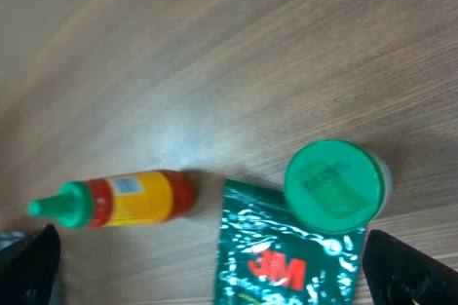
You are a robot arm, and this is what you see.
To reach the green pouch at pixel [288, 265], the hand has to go right.
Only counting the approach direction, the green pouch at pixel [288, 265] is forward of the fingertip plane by 14.8 centimetres.
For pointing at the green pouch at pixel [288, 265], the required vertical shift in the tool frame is down.
